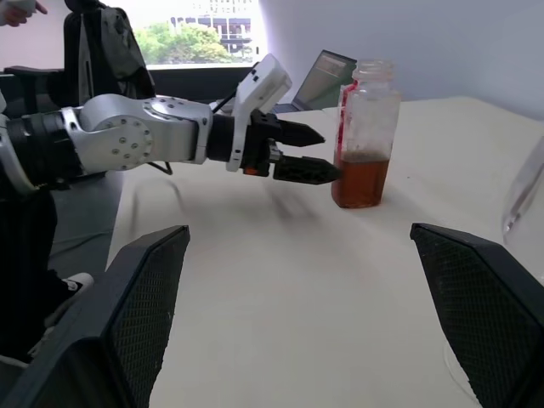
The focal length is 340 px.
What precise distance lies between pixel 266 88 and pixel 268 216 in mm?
135

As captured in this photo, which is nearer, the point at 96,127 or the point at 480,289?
the point at 480,289

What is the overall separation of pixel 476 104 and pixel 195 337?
0.826 m

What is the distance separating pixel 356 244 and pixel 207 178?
220 mm

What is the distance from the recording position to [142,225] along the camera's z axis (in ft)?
1.156

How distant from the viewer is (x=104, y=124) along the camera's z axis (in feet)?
0.979

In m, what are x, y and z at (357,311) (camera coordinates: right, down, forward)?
(0.071, 0.084, 0.261)

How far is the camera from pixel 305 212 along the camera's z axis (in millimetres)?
382

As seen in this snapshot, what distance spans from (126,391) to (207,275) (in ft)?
0.767

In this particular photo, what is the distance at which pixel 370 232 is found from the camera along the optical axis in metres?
0.353

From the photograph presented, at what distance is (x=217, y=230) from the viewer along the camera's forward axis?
0.348 meters

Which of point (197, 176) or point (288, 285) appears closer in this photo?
point (288, 285)

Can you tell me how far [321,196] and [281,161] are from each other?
0.288 feet

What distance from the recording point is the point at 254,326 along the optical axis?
0.812 ft

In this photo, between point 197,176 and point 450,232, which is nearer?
point 450,232

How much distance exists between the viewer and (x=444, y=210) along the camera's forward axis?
389 mm

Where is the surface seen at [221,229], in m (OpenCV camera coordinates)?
(-0.046, 0.027, 0.350)

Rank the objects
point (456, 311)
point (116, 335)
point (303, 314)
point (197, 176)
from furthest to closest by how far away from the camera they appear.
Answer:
point (197, 176) > point (303, 314) > point (456, 311) > point (116, 335)

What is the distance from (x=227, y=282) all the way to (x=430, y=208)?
0.256m

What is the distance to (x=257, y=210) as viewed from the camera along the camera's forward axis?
385 millimetres

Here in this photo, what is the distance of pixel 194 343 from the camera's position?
9.23 inches

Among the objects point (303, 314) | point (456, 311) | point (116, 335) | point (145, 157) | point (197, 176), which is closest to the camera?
point (116, 335)

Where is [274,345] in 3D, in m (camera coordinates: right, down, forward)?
(0.006, 0.099, 0.234)
